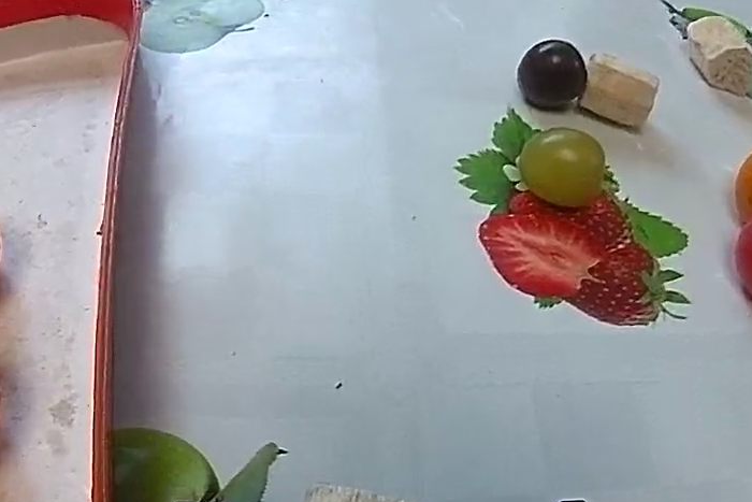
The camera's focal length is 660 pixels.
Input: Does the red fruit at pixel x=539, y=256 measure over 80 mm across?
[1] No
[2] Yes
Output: [1] No
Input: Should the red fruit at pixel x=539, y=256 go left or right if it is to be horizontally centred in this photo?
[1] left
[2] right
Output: [1] left
